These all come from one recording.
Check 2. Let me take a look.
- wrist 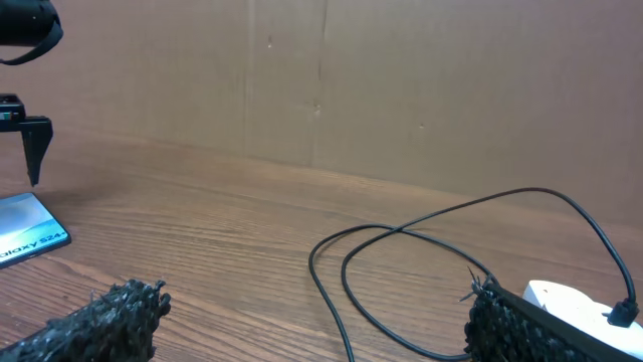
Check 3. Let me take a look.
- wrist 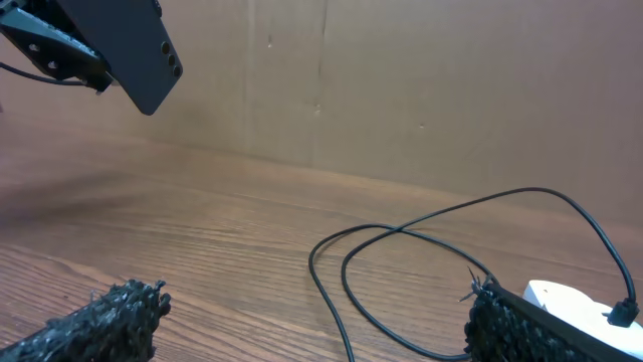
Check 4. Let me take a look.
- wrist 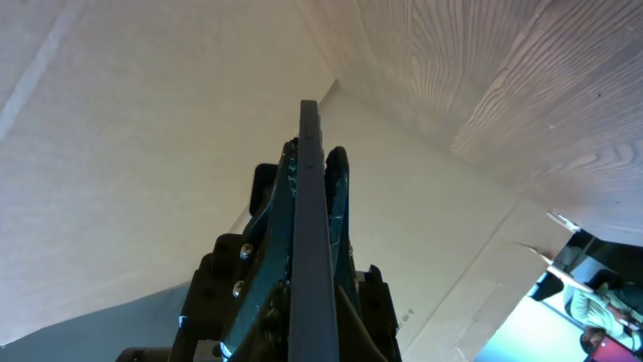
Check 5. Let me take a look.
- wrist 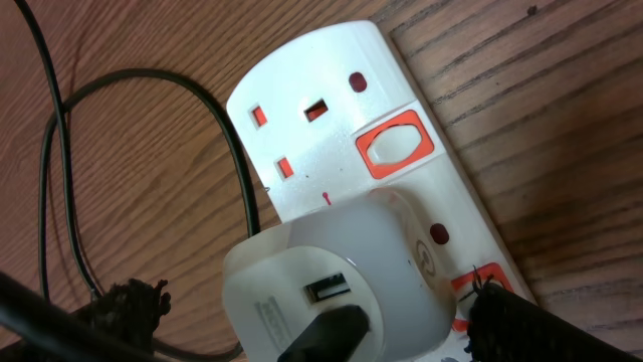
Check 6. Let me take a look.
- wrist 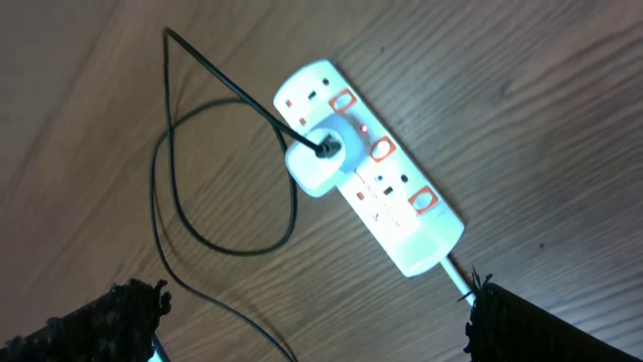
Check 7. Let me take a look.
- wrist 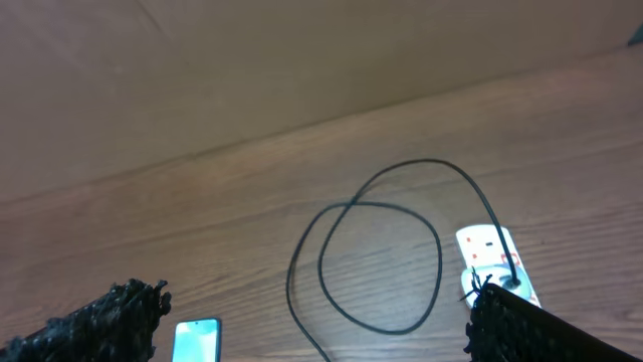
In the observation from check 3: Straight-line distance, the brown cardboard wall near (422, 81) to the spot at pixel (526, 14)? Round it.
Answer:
18 cm
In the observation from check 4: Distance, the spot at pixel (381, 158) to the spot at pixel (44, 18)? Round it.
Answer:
86 cm
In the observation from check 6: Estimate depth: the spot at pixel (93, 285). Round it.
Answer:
50 cm
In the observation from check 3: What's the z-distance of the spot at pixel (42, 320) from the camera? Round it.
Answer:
29 cm
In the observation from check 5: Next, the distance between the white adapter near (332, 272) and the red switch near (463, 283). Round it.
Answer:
5 cm
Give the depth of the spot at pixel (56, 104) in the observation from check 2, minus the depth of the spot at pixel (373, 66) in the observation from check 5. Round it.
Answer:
66 cm
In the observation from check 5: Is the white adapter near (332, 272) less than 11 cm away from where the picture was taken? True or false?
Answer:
true
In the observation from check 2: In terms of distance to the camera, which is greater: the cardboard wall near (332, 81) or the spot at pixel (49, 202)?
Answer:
the cardboard wall near (332, 81)
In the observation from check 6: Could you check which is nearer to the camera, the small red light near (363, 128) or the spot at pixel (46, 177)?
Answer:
the small red light near (363, 128)
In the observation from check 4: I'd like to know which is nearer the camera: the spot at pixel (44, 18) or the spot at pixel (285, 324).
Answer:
the spot at pixel (285, 324)
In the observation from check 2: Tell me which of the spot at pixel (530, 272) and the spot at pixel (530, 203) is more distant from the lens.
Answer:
the spot at pixel (530, 203)
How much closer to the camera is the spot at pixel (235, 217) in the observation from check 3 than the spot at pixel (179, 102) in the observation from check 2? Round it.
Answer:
21 cm
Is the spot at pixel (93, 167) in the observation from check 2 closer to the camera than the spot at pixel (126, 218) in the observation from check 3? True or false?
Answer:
false
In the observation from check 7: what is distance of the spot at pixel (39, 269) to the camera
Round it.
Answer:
64 cm
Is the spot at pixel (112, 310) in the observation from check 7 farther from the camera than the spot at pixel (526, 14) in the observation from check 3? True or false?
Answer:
false
